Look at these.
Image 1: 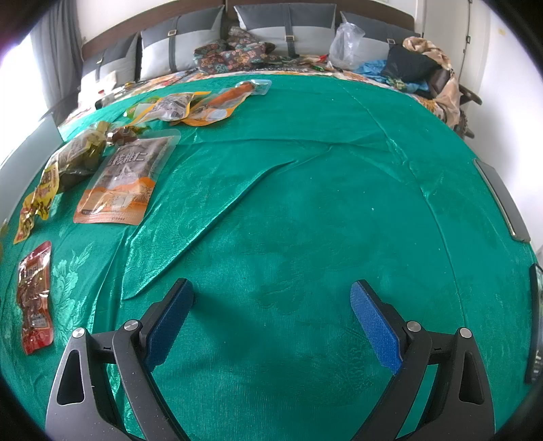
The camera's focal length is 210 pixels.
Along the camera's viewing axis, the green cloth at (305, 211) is 0.15 m out.
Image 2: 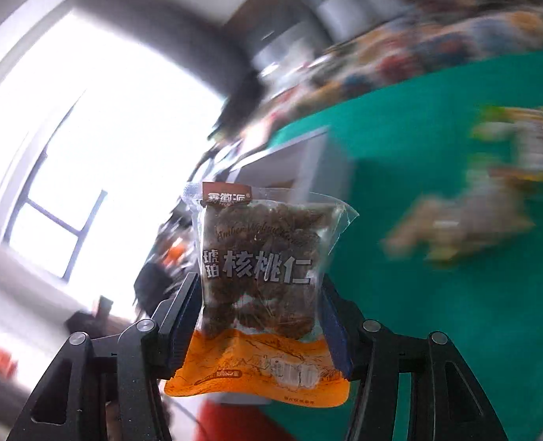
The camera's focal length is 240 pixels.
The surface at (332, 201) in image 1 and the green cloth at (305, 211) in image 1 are 0.02 m apart.
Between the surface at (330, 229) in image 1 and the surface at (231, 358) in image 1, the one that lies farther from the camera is the surface at (330, 229) in image 1.
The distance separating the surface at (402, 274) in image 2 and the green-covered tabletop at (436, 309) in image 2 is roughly 0.07 m.
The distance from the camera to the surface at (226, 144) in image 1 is 0.21 m.
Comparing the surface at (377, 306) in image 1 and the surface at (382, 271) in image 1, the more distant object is the surface at (382, 271) in image 1.
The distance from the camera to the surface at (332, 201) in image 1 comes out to 0.16 m.
